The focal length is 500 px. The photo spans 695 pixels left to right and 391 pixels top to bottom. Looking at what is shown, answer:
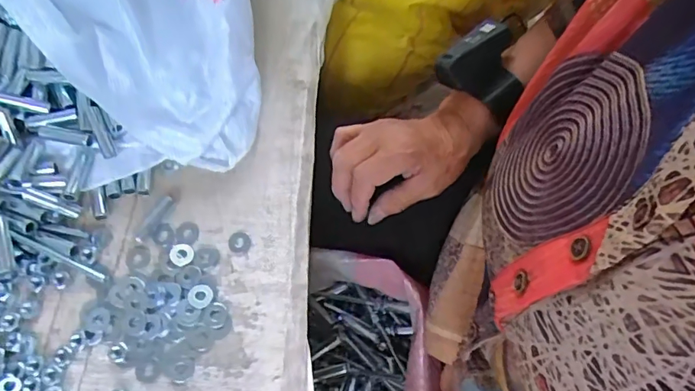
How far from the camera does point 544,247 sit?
269 millimetres

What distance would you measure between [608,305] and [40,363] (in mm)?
368

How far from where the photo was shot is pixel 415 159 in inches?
15.78

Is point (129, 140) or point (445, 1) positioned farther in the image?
point (445, 1)

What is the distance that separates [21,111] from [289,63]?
0.721ft

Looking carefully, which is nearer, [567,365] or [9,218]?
[567,365]

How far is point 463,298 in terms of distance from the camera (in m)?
0.409

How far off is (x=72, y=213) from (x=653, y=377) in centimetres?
39.2

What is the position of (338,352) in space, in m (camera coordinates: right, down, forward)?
(-0.009, 0.167, 0.533)

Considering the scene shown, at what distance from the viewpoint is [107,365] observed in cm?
36.3

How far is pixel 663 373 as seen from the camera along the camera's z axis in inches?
8.39

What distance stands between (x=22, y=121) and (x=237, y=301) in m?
0.221

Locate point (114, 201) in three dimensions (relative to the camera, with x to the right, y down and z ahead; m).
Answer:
(-0.188, 0.005, 0.403)

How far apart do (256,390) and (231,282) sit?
8.3cm

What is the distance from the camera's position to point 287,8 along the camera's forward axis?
0.497m

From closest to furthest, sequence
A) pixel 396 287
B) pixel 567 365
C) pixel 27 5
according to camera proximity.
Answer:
pixel 567 365 < pixel 27 5 < pixel 396 287

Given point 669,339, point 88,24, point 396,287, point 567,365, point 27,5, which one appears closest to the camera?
point 669,339

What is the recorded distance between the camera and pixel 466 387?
0.398 metres

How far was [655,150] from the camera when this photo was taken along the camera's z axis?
0.741 ft

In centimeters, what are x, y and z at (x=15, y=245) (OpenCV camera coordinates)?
(-24.9, 3.7, 37.5)

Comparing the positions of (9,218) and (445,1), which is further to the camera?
(445,1)

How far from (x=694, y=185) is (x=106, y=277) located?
37.7 centimetres

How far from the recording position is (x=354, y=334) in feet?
1.742
